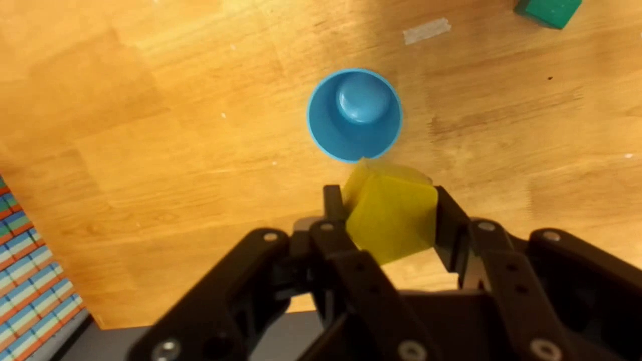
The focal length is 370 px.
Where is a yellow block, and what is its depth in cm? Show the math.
Location: (388, 192)
Edge pixels: (348, 210), (436, 216)
Apparent size = sqrt((436 - 348)^2 + (216 - 210)^2) = 88 px
Real size: about 3.6 cm
Depth = focal length * real size / apparent size = 370 * 3.6 / 88 = 15.1 cm
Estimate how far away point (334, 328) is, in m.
0.08
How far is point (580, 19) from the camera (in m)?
0.31
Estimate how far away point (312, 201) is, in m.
0.43
